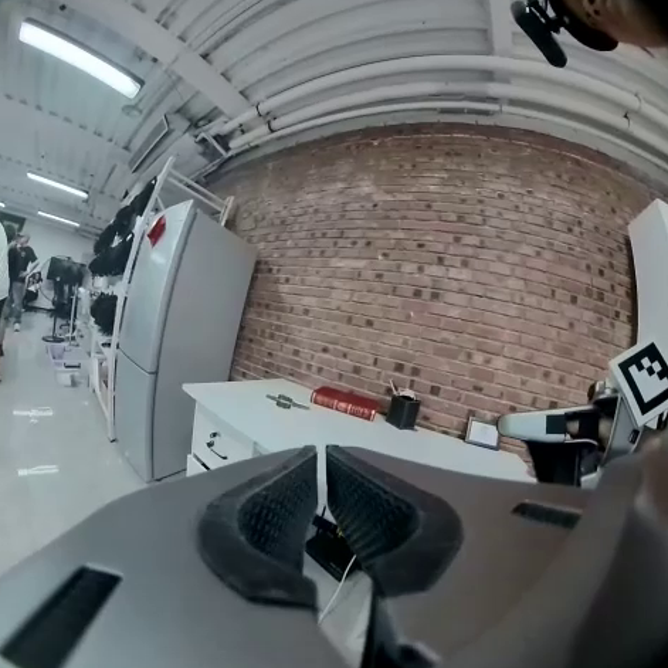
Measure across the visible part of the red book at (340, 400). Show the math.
Actual size ≈ 26.9 cm
Endpoints: (312, 391), (376, 411)
Size in pixels = √((376 − 312)² + (411 − 391)²) = 67 px
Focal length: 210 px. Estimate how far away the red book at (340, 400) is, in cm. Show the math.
Distance from the camera = focal length × actual size / size in pixels = 210 × 26.9 / 67 = 84.3 cm
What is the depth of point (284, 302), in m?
1.250
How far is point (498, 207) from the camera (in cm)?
73.1
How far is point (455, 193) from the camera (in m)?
0.830
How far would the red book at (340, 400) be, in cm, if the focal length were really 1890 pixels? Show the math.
Distance from the camera = focal length × actual size / size in pixels = 1890 × 26.9 / 67 = 758.8 cm
